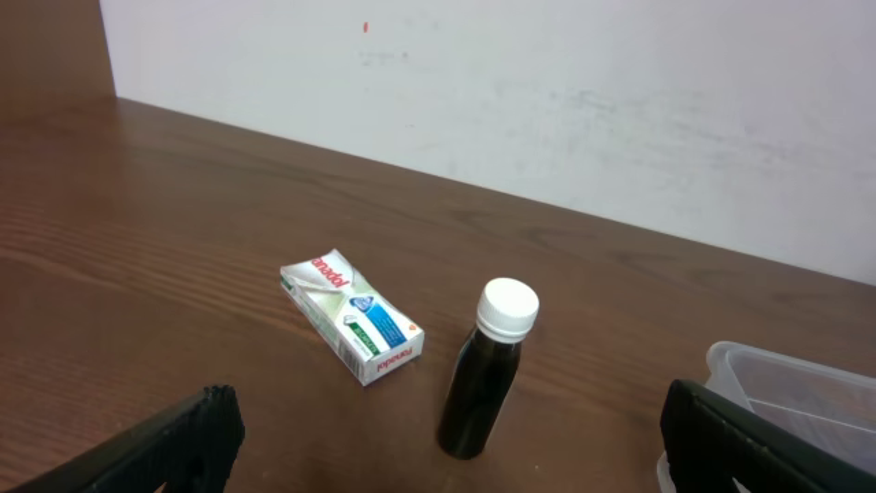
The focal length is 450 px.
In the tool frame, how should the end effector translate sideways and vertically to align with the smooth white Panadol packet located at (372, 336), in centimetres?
4.5 cm left, 11.0 cm down
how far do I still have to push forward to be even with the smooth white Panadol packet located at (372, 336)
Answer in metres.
approx. 0.168 m
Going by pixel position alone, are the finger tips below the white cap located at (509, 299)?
yes
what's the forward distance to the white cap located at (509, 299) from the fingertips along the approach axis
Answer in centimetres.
approx. 11.8 cm
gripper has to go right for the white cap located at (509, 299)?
yes
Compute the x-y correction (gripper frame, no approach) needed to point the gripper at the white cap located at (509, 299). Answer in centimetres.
3.5 cm right, 4.9 cm down
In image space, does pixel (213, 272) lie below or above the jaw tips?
above
